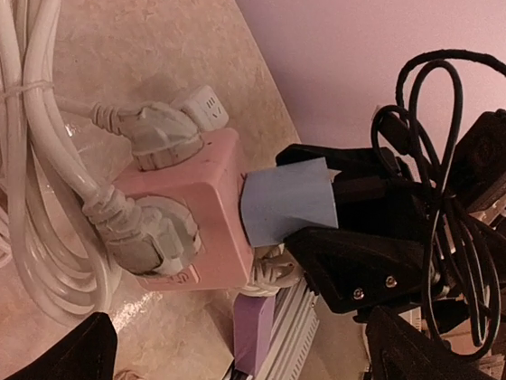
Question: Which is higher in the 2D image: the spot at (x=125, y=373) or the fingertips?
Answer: The fingertips.

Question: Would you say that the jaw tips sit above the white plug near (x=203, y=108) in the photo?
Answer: No.

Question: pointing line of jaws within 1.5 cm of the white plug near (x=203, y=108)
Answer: No.

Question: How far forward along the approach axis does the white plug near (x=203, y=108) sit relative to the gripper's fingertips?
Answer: Approximately 28.0 cm.

